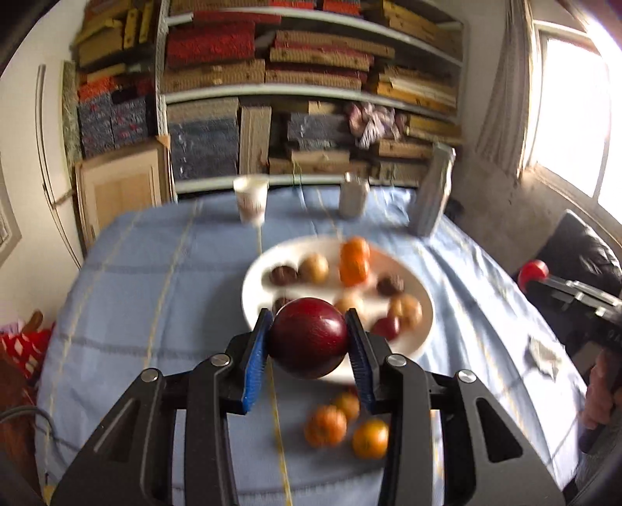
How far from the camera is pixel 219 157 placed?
1191mm

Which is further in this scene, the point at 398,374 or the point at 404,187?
the point at 404,187

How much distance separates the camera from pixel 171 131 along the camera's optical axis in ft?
3.319

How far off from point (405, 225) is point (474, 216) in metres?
1.314

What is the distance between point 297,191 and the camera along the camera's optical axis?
0.621 metres

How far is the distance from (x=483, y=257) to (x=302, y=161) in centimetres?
109.6

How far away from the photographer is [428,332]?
0.252m

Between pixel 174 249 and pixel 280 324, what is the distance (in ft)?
1.272

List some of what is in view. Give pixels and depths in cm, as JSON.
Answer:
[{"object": "cloth-covered desk", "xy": [156, 311], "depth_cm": 29.1}, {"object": "glossy dark-red plum", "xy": [307, 337], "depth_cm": 9.9}, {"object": "white plate", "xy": [418, 343], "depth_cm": 24.8}]

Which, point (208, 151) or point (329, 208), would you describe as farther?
point (208, 151)

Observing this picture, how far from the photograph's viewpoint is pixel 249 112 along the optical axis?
109.1 centimetres

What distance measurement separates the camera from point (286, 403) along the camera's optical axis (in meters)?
0.218

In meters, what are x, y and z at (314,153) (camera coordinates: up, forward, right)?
(0.586, 1.283, 0.042)

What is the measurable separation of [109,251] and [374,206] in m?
0.650

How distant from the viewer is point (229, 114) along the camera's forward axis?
1.065 metres

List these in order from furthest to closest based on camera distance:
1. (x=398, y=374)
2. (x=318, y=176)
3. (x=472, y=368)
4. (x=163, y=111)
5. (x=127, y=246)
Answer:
(x=318, y=176), (x=163, y=111), (x=127, y=246), (x=472, y=368), (x=398, y=374)

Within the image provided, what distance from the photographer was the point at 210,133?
1.093 m

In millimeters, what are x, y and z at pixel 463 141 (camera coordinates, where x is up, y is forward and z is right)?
(830, 1306, 1122)
